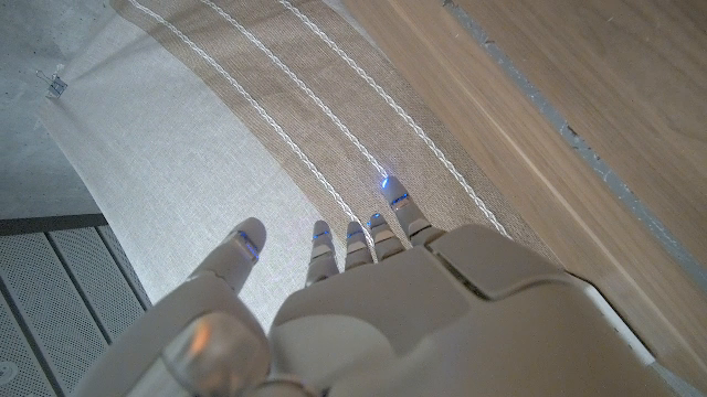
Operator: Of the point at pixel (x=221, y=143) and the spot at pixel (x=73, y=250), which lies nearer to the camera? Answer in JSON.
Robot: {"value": "point at pixel (x=221, y=143)"}
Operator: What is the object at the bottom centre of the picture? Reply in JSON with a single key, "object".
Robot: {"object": "robot hand"}
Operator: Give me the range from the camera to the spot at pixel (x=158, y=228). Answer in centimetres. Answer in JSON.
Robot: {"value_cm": 64.7}
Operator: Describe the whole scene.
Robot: A beige robotic hand with blue glowing bands near its fingertips reaches over a piece of fabric. The fabric has a pale section and a brown section with white braided lines running along it. A wooden surface is on the right, and a grey perforated panel is at the lower left.
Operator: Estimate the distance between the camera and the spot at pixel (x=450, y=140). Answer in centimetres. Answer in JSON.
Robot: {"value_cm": 49.8}
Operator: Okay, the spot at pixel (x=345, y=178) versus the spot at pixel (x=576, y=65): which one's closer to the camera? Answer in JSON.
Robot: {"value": "spot at pixel (x=576, y=65)"}
